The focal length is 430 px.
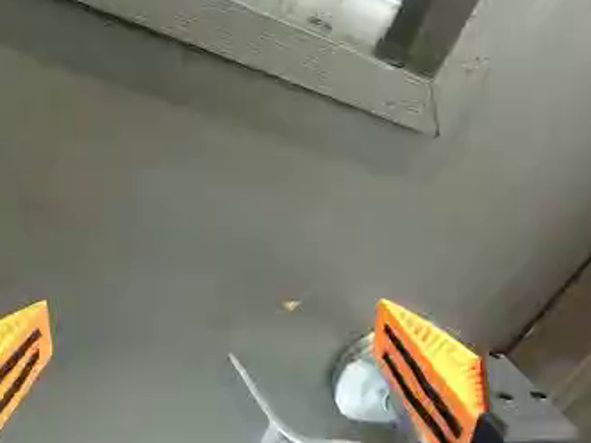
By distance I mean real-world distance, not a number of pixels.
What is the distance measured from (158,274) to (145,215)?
0.035 meters

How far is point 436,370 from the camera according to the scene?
0.480 feet

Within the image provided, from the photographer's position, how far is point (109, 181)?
0.181 m

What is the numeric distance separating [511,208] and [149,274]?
0.194m

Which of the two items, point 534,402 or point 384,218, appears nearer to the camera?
point 534,402

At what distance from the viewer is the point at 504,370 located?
14.2cm

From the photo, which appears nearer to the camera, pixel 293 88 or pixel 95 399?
pixel 293 88

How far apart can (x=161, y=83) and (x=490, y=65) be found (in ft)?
0.450

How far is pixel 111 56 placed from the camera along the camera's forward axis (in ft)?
0.517

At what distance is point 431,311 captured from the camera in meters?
0.276

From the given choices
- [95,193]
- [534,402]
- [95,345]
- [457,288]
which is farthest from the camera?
[457,288]

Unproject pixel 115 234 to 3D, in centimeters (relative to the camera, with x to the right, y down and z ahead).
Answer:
(-8.7, 0.6, 19.4)

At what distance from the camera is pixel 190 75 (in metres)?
0.170

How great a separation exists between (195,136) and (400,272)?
0.458 ft

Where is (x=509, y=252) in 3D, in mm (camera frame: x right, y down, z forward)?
(116, 17, 268)

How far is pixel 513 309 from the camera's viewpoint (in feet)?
0.959

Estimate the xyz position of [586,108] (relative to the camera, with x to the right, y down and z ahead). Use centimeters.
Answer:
(13.6, -5.5, 23.3)

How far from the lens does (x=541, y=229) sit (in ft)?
0.872

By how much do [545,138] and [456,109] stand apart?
0.204 feet

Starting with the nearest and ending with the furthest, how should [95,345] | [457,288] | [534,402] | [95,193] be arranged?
[534,402] < [95,193] < [95,345] < [457,288]

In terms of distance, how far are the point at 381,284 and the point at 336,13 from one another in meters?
0.145

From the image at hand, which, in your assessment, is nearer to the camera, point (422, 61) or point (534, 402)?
point (534, 402)

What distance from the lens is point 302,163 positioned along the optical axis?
20.5 centimetres
